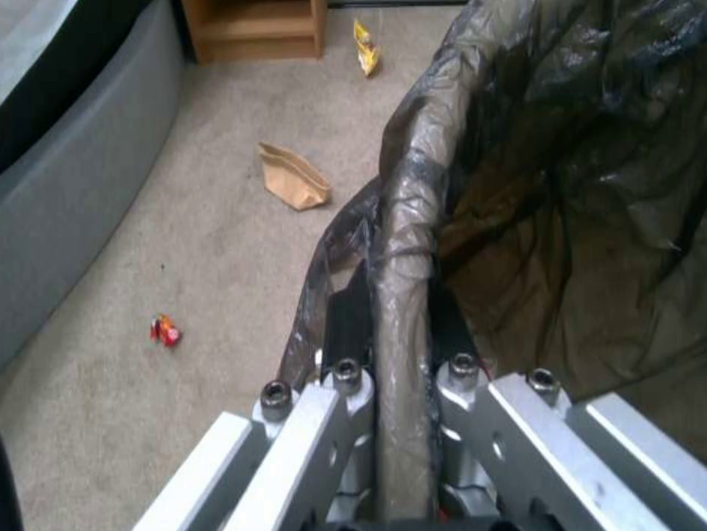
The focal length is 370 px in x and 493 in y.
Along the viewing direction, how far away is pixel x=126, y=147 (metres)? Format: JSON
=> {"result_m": 0.790}
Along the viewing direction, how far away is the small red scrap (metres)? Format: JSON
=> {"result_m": 0.651}
